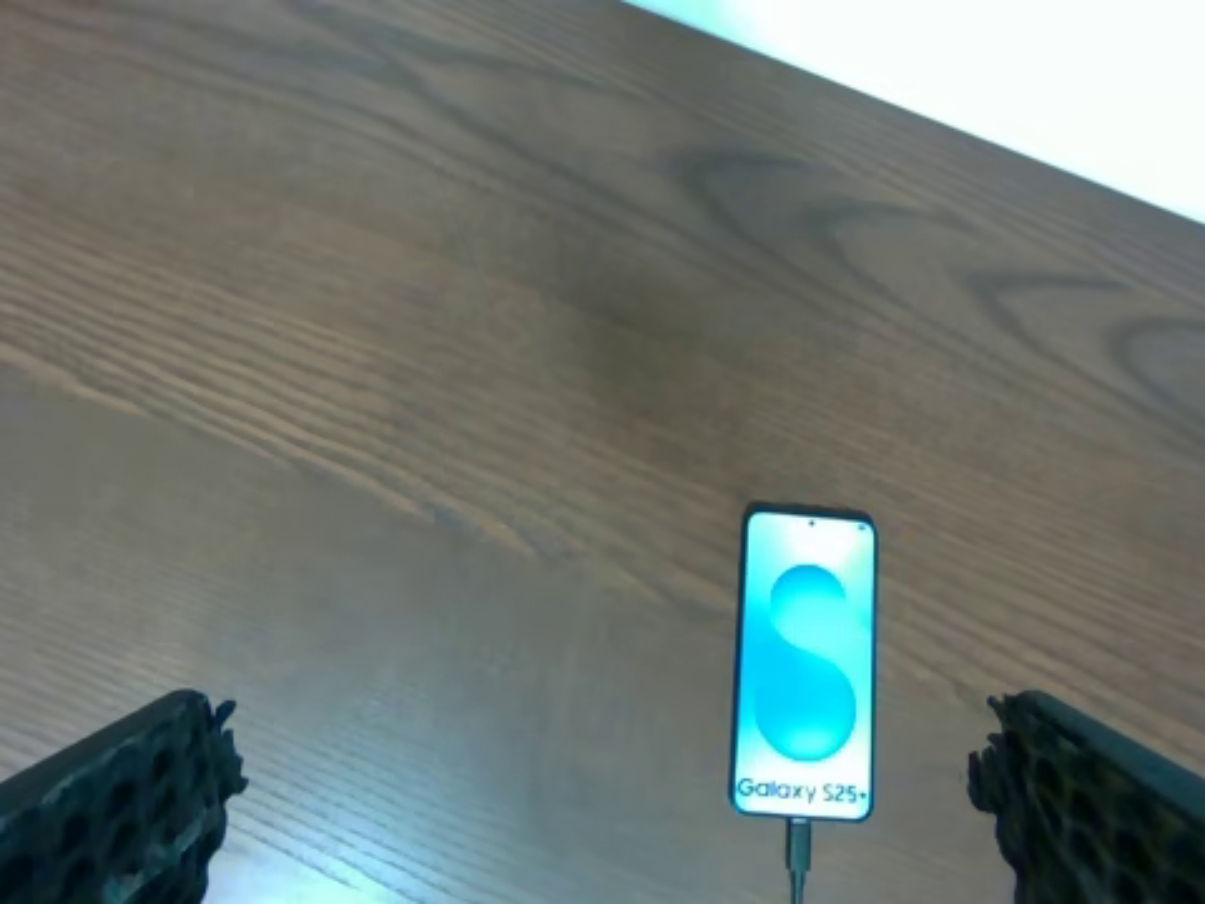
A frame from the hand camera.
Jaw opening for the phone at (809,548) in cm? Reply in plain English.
Around 7cm, I'd say.
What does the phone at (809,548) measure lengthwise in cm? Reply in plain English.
About 16cm.
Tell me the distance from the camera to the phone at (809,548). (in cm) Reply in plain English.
Somewhere near 45cm.
